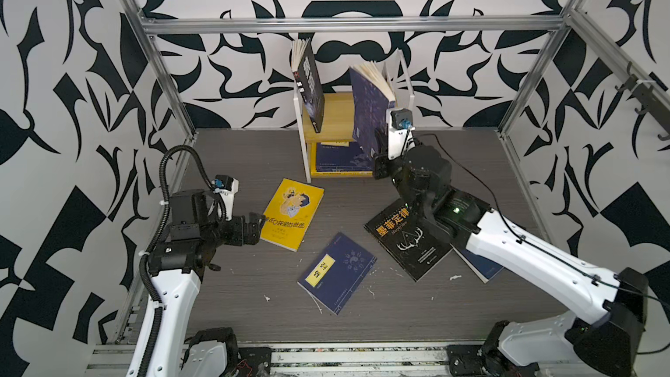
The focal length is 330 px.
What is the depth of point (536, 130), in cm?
109.9
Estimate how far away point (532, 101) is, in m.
1.137
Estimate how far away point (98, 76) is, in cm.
81.4
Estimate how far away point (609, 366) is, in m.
0.435
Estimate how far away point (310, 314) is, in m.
0.835
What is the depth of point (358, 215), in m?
0.998
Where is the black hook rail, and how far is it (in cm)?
(652, 103), 66.4 cm
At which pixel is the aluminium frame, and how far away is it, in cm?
(154, 26), 95.1 cm
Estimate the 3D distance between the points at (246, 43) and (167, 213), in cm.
63.6
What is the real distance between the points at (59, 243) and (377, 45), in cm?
94.4
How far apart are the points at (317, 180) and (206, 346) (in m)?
0.569
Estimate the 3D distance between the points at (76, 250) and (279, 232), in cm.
47.0
